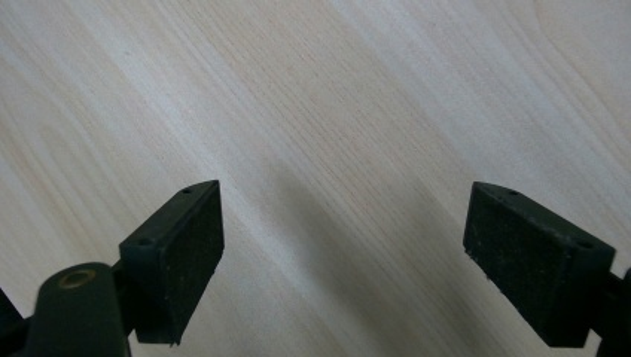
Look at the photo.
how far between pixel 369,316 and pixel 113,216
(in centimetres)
11.7cm.
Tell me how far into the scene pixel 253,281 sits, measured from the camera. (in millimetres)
134mm.
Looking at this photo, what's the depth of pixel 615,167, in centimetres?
11.5cm.
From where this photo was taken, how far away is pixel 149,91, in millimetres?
135mm.
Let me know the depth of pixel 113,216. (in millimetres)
140mm.
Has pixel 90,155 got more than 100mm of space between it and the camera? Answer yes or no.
Yes.
